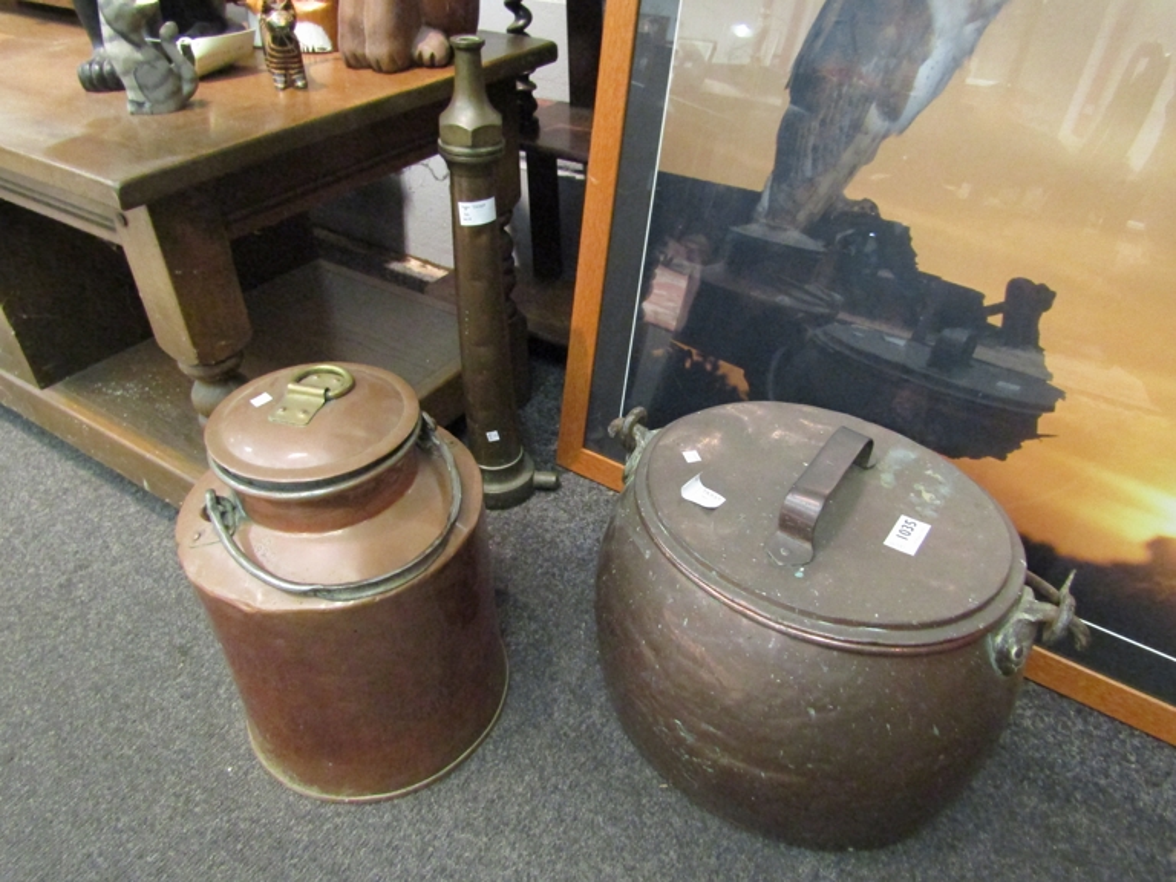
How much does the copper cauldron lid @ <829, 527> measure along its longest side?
32.0 centimetres
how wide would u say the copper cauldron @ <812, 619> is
33.3 centimetres
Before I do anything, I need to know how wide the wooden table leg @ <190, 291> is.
9.0 centimetres
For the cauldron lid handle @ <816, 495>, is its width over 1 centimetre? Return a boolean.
true
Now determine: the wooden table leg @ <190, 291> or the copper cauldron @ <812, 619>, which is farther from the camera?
the wooden table leg
